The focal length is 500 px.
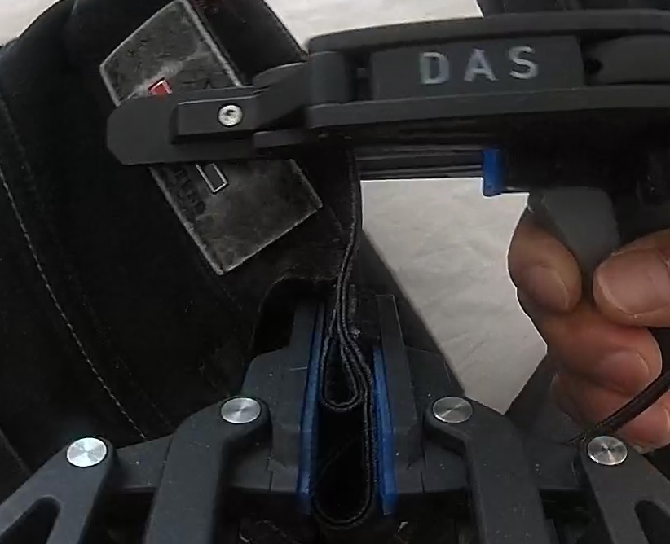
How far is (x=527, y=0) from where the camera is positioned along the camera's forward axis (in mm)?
120

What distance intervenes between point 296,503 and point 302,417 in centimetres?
1.6

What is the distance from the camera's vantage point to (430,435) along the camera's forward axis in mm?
78

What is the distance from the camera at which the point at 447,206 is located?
310 mm

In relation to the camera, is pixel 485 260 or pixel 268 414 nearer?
pixel 268 414

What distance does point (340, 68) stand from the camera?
73 mm

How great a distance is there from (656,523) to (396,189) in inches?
10.21

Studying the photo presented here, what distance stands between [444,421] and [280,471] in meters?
0.027

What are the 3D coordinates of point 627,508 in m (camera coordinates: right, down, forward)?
(0.039, 0.034, 0.055)

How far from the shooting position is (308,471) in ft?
0.239

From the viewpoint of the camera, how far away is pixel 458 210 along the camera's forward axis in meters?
0.312

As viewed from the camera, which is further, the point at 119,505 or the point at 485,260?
the point at 485,260

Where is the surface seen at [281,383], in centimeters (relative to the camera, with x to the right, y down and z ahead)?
(-1.0, 2.1, 9.1)

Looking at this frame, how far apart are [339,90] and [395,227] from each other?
0.222m

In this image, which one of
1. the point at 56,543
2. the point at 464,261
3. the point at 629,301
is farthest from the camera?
the point at 464,261

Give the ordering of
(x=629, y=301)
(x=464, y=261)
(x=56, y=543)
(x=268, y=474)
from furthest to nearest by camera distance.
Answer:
(x=464, y=261)
(x=629, y=301)
(x=268, y=474)
(x=56, y=543)

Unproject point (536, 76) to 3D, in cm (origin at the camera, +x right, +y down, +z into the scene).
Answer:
(2.9, -2.7, 6.4)

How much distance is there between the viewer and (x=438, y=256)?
0.978ft

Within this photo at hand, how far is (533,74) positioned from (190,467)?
0.246ft

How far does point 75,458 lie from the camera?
0.067 metres

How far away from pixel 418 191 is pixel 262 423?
245mm

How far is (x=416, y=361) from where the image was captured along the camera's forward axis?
9.6cm

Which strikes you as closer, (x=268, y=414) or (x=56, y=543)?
(x=56, y=543)
